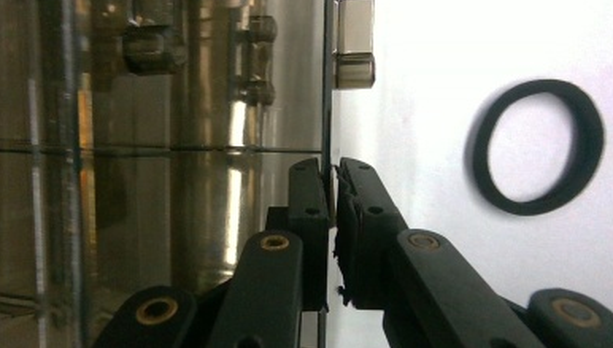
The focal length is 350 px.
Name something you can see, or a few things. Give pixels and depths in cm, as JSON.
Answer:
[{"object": "hinges", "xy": [353, 40], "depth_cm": 9.2}]

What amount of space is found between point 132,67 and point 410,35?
0.368ft

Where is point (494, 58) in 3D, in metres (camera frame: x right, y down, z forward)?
(0.075, -0.046, 0.139)

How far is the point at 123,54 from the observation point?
0.074 metres

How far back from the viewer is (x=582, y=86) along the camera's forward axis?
5.29 inches

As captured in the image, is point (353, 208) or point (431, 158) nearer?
point (353, 208)

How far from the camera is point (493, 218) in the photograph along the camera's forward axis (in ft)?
0.476

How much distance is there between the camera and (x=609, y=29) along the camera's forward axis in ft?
0.430

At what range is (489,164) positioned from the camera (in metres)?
0.143

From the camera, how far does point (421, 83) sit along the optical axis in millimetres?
145

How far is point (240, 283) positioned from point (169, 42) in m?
0.052

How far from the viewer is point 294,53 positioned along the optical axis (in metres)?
0.153

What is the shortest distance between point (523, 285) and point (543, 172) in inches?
1.88

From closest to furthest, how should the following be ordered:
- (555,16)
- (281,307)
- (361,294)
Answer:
(281,307) → (361,294) → (555,16)

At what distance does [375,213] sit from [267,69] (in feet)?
0.311

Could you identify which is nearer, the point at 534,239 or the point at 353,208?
the point at 353,208

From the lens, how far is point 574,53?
13.4cm

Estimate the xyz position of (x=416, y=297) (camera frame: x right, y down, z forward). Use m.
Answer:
(0.020, 0.022, 0.061)
